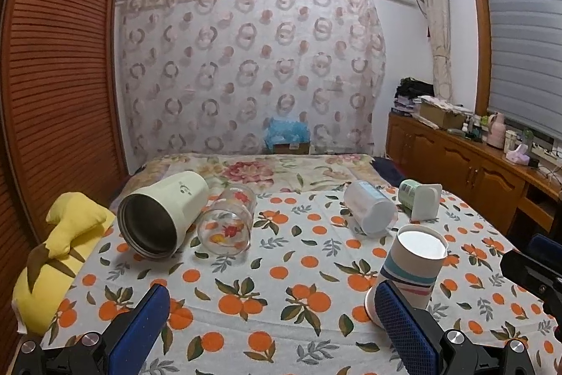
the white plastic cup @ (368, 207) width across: 5.6 cm
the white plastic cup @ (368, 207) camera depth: 33.1 cm
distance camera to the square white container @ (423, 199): 37.1 cm
